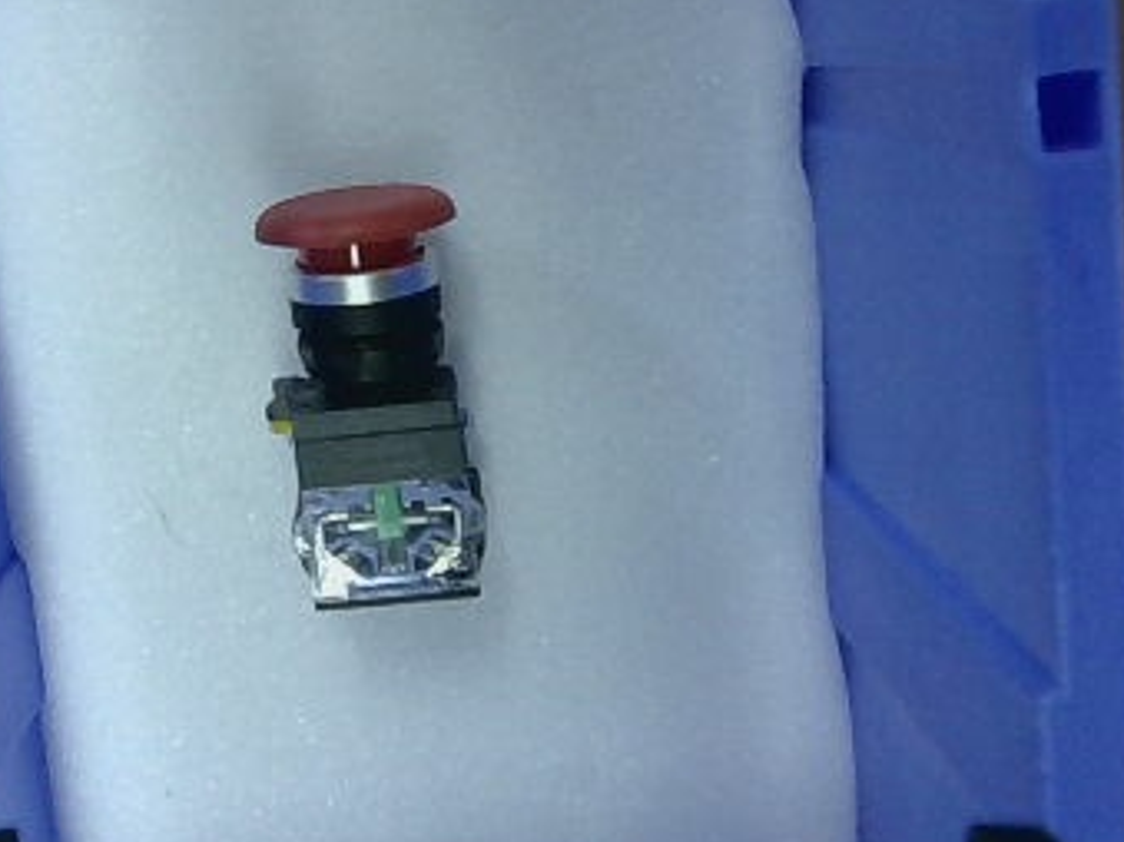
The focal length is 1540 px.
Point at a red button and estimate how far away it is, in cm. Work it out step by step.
Location: (353, 227)
Edge pixels: (256, 235), (442, 223)
Span in the image = sqrt((442 - 256)**2 + (235 - 223)**2) = 186 px
Physical span ~ 3.5 cm
Distance = focal length * physical span / span in the image = 1540 * 3.5 / 186 = 29.0 cm
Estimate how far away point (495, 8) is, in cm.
30.6
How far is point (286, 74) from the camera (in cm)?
30.9
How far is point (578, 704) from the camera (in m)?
0.33
